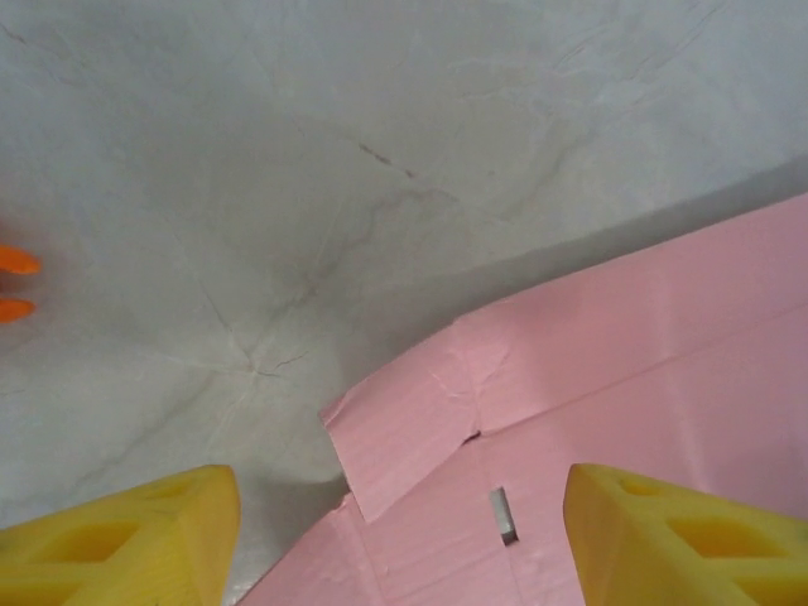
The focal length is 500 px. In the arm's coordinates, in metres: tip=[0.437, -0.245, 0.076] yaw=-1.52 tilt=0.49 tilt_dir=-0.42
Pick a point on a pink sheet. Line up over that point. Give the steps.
Pink sheet: pixel (658, 360)
Where the gripper would land: (362, 430)
Error right in the image ≈ 0.100 m
Error up in the image ≈ 0.014 m
Image right, in the arm's axes = (cos(yaw), sin(yaw)) = (cos(-1.52), sin(-1.52)) = (0.051, -0.999)
Image up, in the arm's axes = (-sin(yaw), cos(yaw)) = (0.999, 0.051)
Move = error right · image right + error up · image up = 0.100 · (0.051, -0.999) + 0.014 · (0.999, 0.051) = (0.019, -0.099) m
Target = tip + move = (0.437, -0.245) + (0.019, -0.099) = (0.456, -0.344) m
Distance to move = √(0.019² + (-0.099)²) = 0.101 m
Lined up to begin with (within 0.02 m)? 0.101 ≥ 0.02, so no
